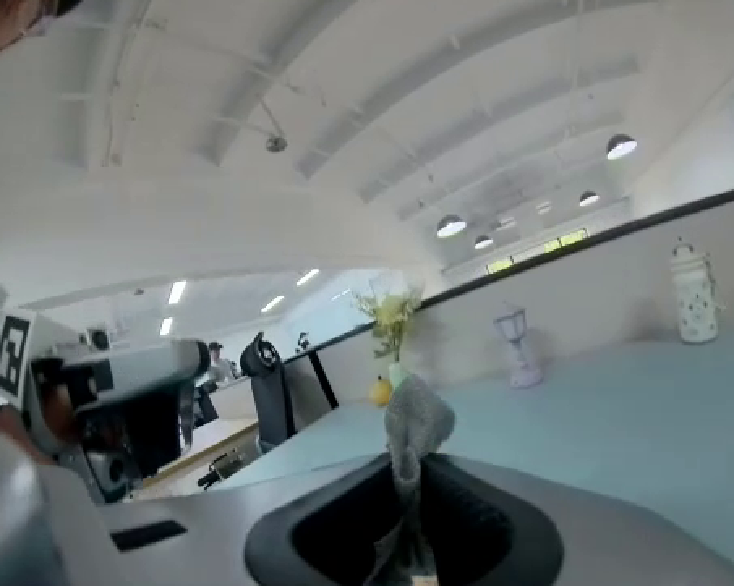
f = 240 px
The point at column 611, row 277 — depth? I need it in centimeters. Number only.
37
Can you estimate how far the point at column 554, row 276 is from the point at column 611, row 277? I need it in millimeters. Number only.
133
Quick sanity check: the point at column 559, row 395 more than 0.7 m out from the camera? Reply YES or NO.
NO
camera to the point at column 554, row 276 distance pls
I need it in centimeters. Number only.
46
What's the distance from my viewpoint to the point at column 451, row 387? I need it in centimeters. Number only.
60
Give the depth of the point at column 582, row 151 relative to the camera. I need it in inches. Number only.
134
